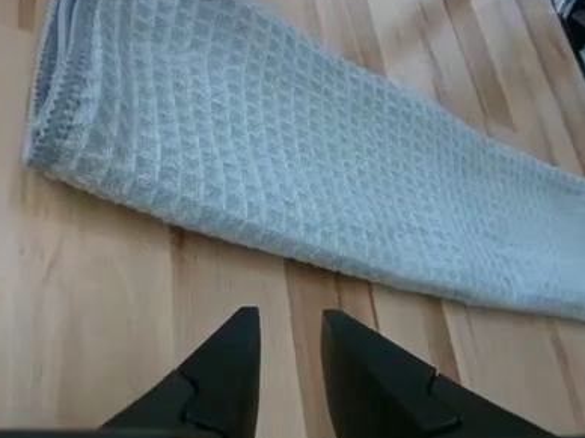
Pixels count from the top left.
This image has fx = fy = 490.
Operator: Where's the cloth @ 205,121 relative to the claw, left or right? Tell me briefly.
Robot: Left, that's it.
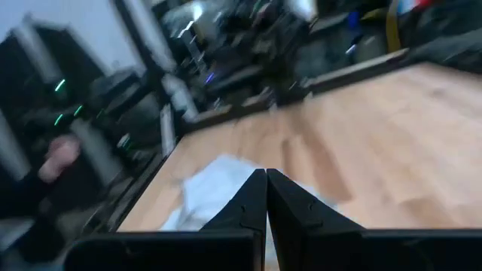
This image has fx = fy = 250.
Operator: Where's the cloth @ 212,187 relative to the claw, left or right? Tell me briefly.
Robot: Left, that's it.
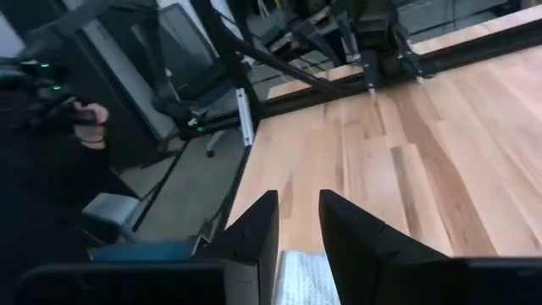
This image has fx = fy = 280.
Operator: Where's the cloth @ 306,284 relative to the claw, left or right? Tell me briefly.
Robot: Right, that's it.
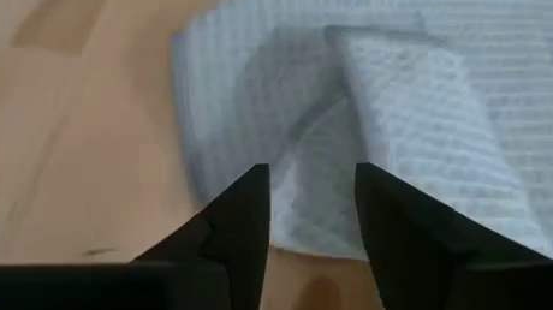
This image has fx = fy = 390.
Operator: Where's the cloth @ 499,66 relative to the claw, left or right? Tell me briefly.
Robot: Right, that's it.
